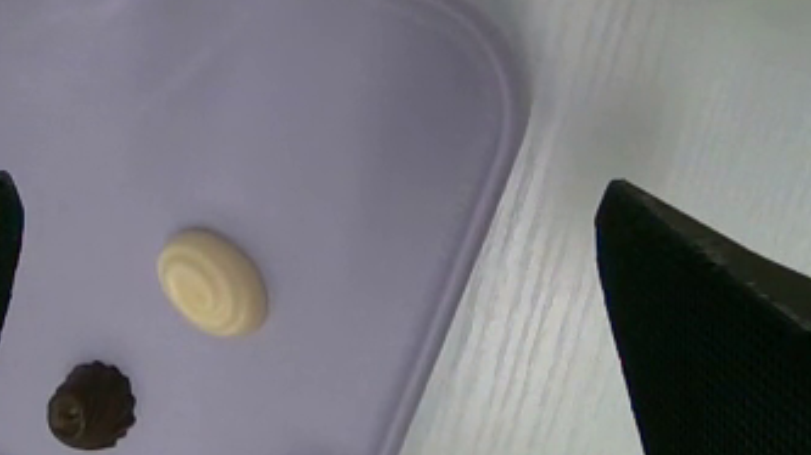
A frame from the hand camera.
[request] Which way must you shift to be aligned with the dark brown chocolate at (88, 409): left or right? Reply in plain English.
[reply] From the hand's current position, the dark brown chocolate at (88, 409) is to the left.
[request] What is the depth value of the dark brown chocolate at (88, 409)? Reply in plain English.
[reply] The depth at the dark brown chocolate at (88, 409) is 308 mm.
